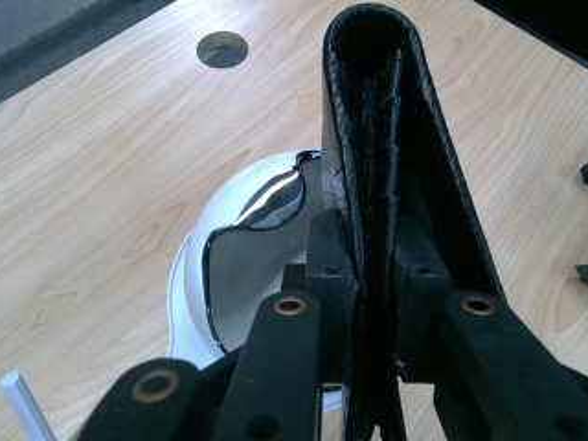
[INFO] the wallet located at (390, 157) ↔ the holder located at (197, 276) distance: 13 cm
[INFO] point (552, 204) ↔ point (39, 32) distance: 144 cm
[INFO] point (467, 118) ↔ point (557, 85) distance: 11 cm
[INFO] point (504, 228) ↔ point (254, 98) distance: 25 cm
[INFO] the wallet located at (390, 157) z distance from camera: 9 cm
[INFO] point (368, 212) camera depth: 9 cm
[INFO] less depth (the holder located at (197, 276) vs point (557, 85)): The holder located at (197, 276)
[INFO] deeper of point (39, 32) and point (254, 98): Point (39, 32)
